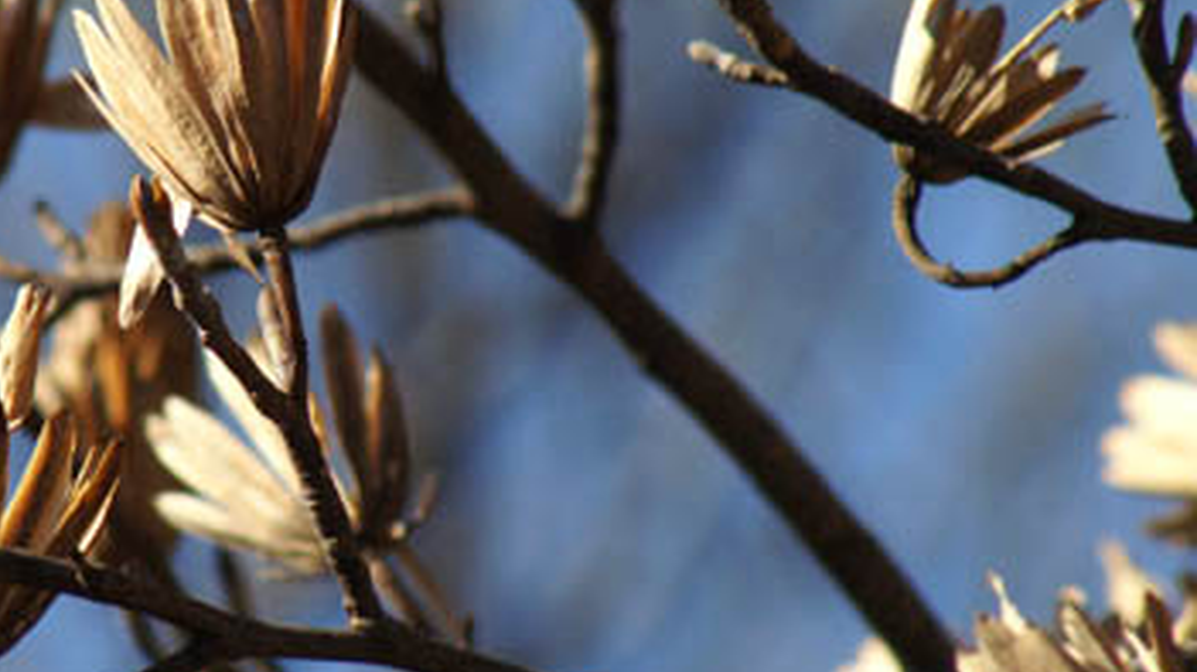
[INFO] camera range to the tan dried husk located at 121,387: 57 centimeters
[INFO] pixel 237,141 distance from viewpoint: 43 centimeters
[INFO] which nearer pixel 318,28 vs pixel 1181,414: pixel 318,28
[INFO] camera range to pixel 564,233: 56 centimeters
